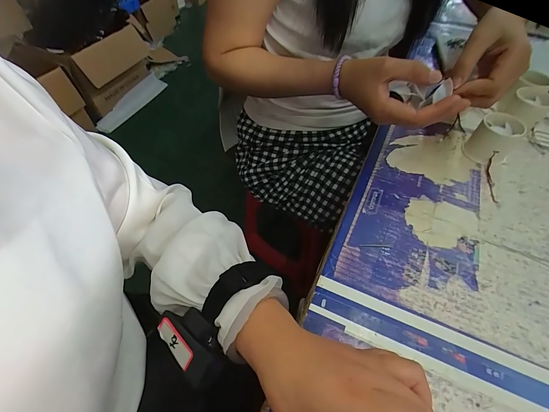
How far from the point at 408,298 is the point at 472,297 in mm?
64

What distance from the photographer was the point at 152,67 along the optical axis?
181.2cm

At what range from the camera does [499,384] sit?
241 millimetres

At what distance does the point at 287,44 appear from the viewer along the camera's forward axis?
1.479 feet

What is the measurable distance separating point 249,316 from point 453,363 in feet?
0.600

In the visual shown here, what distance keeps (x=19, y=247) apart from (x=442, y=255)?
14.23 inches

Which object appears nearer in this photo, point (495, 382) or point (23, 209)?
point (23, 209)

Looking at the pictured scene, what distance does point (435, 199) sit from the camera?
0.364m

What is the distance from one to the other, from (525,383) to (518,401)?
0.017 m

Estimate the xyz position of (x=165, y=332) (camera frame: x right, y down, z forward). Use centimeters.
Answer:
(-9.7, 11.2, 25.5)

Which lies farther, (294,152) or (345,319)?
(294,152)

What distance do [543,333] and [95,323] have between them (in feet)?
1.237

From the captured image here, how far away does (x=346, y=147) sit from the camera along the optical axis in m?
0.570

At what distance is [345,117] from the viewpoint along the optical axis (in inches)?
21.97

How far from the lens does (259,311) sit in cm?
23.5

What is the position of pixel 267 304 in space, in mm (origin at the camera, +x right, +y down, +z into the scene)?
(-6, 83, 243)

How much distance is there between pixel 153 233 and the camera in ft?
0.986

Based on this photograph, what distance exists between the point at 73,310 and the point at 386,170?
0.371 metres

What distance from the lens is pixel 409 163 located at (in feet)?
1.344

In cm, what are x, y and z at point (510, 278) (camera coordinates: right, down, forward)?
(24.5, 7.5, 29.9)

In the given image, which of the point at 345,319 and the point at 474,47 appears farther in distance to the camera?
the point at 474,47

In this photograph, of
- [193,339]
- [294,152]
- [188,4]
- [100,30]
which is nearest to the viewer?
[193,339]

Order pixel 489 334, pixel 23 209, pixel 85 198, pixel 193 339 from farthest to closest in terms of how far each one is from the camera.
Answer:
pixel 489 334
pixel 193 339
pixel 85 198
pixel 23 209
